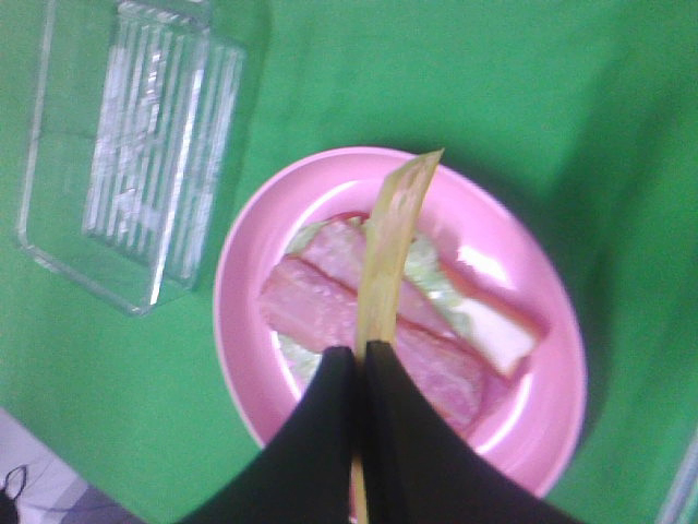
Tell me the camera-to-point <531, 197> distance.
0.273 metres
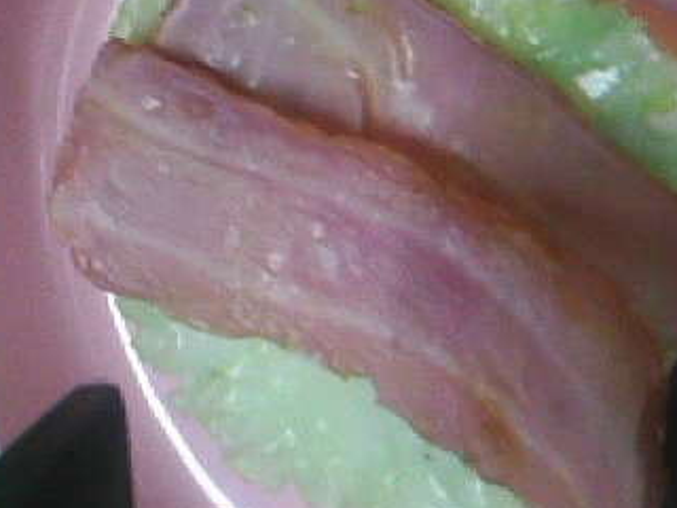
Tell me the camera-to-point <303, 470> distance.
0.193 metres
